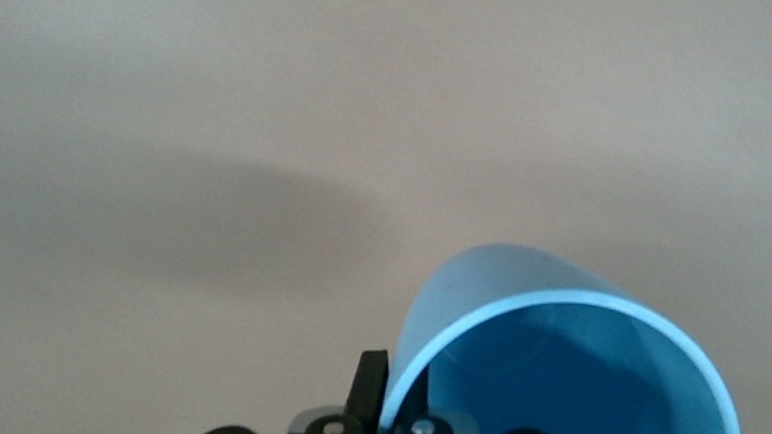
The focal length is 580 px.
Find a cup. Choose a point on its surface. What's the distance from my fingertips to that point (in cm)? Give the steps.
Where the fingertips would meet: pixel (392, 408), depth: about 16.4 cm
Cup: pixel (523, 341), depth: about 23.5 cm
Ahead = object depth - fingertip depth = 23.5 - 16.4 = 7.1 cm
Right of the fingertips: about 4.9 cm
Down from the fingertips: about -0.1 cm
Distance = sqrt(ahead^2 + right^2 + down^2) = sqrt(7.1^2 + 4.9^2 + (-0.1)^2) = 8.6 cm
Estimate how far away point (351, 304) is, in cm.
34.2
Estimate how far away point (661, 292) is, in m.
0.358
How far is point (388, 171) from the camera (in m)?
0.331
